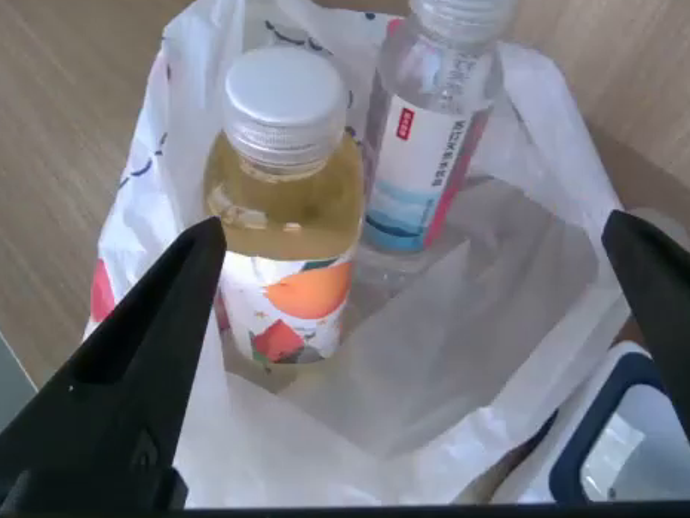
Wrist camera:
### Could you estimate how far the label at (290, 299) is from the camera in inches? Return JSON.
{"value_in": 8.2}

### Which one is closer to the lens, point (61, 352) or point (291, 177), in this image? Return JSON.
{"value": "point (291, 177)"}

### What is the distance between the label at (290, 299) and point (174, 54), measured point to point in inches? Return JSON.
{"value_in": 4.9}

### Could you estimate how far point (545, 472) is from the camera in inches? Return JSON.
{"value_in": 8.9}

